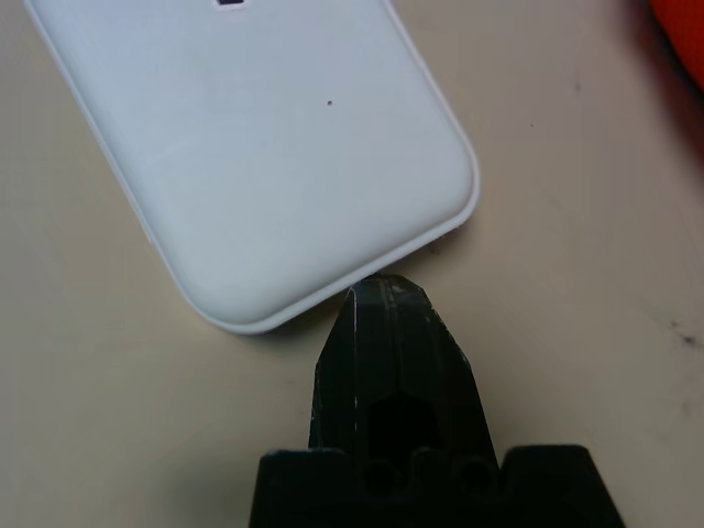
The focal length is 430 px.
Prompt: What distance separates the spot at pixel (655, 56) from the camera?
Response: About 188 mm.

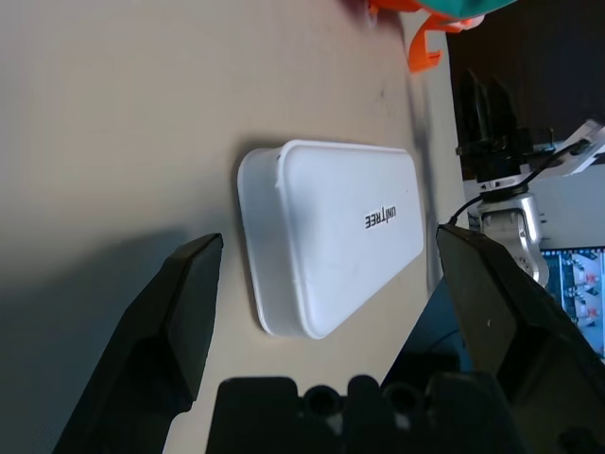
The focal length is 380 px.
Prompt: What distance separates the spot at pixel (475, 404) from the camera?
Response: About 60 mm.

